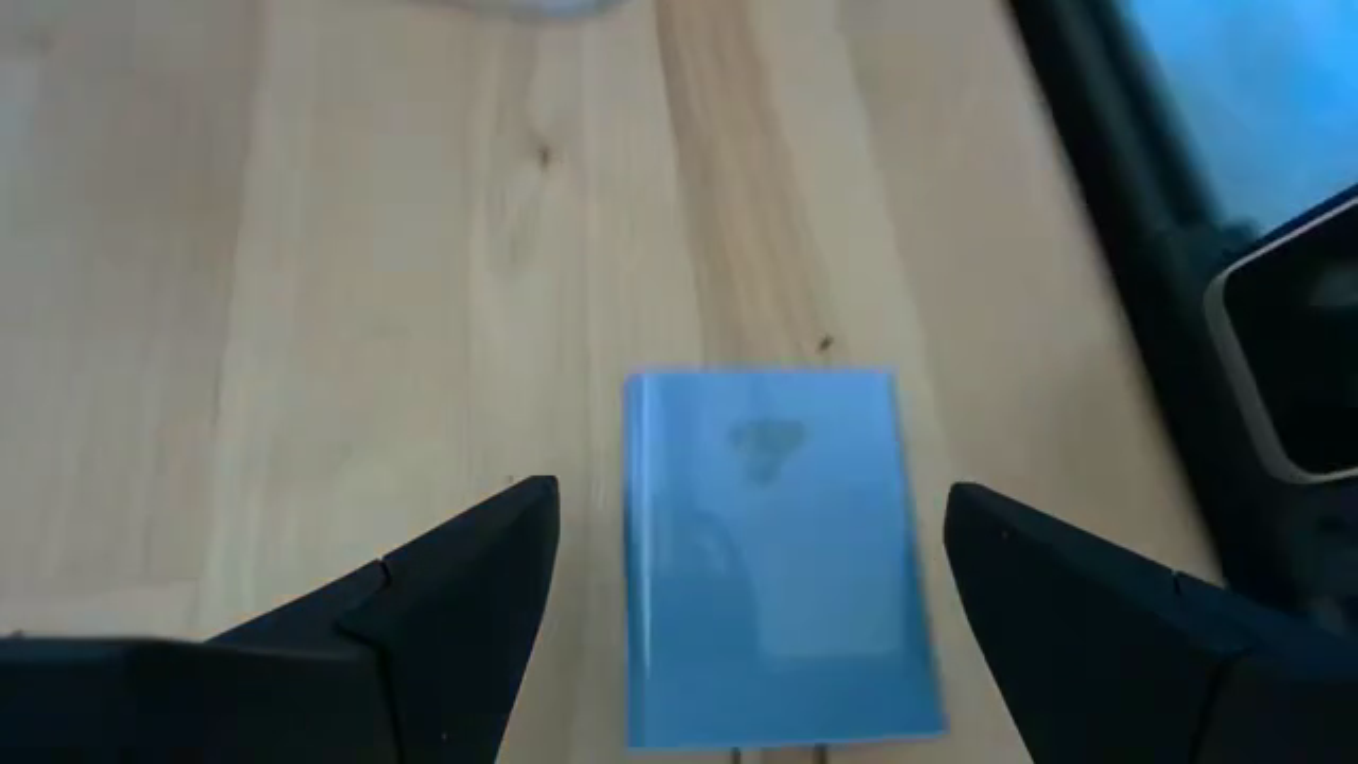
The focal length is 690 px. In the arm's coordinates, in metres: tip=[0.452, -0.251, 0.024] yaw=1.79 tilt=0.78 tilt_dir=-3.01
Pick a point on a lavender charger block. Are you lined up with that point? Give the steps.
Lavender charger block: at (779, 557)
Where the gripper would land if lowered vertically: (748, 508)
Error right in the image ≈ 0.003 m
Error up in the image ≈ -0.008 m
Image right, in the arm's axes = (cos(yaw), sin(yaw)) = (cos(1.79), sin(1.79)) = (-0.217, 0.976)
Image up, in the arm's axes = (-sin(yaw), cos(yaw)) = (-0.976, -0.217)
Move = error right · image right + error up · image up = 0.003 · (-0.217, 0.976) + (-0.008) · (-0.976, -0.217) = (0.007, 0.005) m
Target = tip + move = (0.452, -0.251) + (0.007, 0.005) = (0.459, -0.246) m
Length of the move = √(0.007² + 0.005²) = 0.009 m
Lined up (within 0.02 m)? 0.009 < 0.02, so yes
